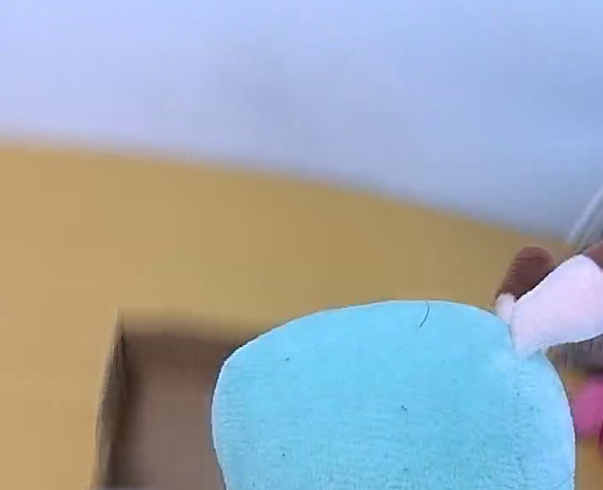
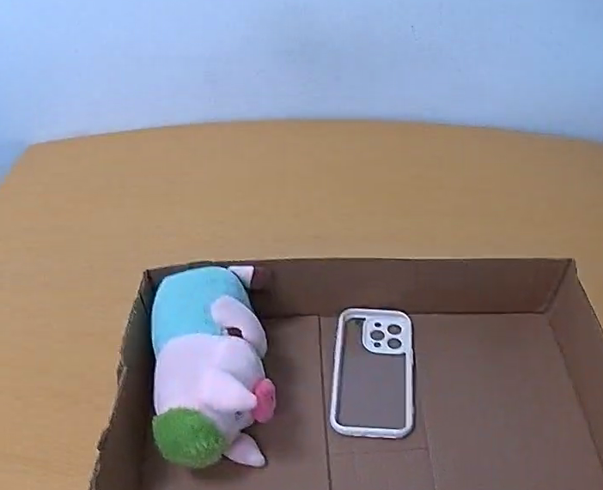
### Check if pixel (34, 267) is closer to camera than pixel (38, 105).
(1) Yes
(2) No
(1) Yes

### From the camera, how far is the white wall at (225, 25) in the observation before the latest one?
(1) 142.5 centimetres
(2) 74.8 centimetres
(2) 74.8 centimetres

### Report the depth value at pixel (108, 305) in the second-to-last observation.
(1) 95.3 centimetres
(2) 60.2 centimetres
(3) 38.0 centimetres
(2) 60.2 centimetres

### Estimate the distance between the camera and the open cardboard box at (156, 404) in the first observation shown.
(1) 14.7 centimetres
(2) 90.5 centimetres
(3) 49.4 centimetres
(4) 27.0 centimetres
(3) 49.4 centimetres

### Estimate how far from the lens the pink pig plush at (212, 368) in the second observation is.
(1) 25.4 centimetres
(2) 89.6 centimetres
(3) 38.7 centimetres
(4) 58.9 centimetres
(3) 38.7 centimetres

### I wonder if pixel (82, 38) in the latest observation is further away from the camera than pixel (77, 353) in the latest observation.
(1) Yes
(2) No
(1) Yes

